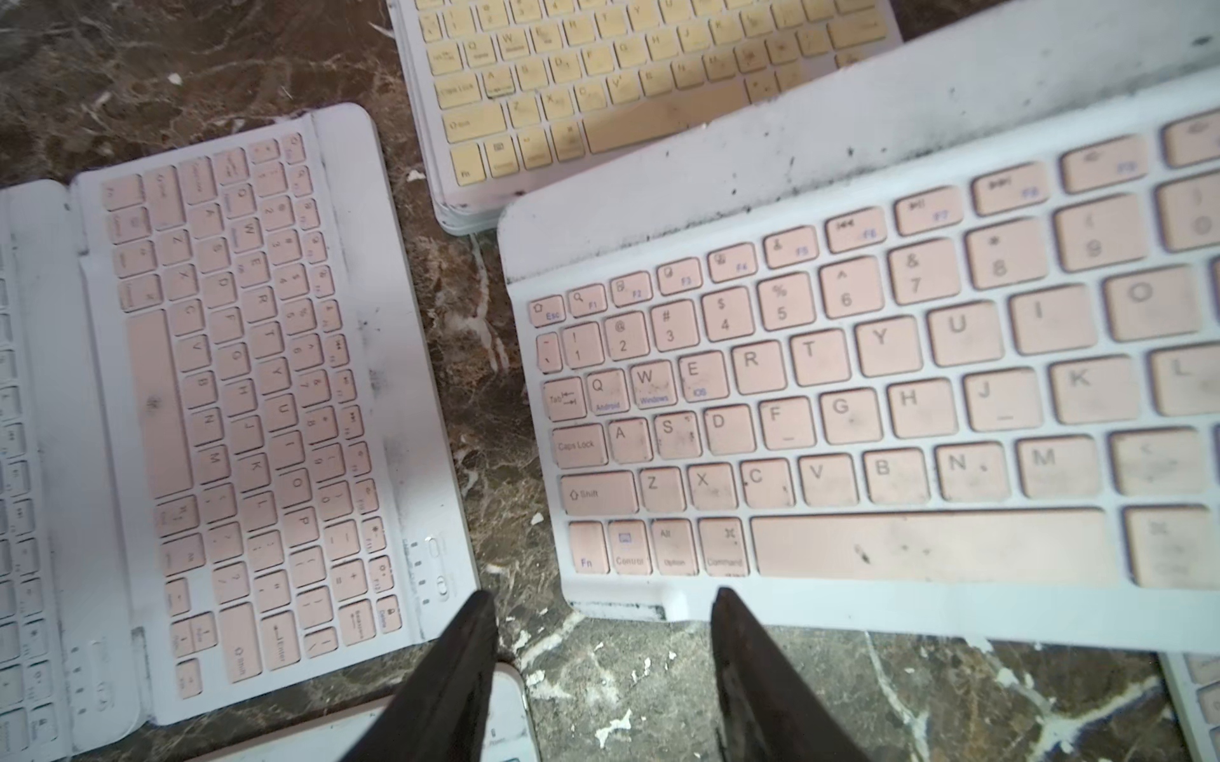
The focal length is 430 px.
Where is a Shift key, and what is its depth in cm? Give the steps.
Location: (476, 120)
Edges: (445, 128), (503, 114)
Size in pixels = √((503 - 445)² + (128 - 114)²) = 60 px
Actual size ≈ 2.9 cm
Distance from the camera = focal length · actual size / size in pixels = 430 · 2.9 / 60 = 20.8 cm
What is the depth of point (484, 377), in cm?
21.2
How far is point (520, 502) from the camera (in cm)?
20.6
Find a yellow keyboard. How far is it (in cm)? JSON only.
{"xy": [544, 83], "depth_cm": 21.6}
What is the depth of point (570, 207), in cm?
14.8
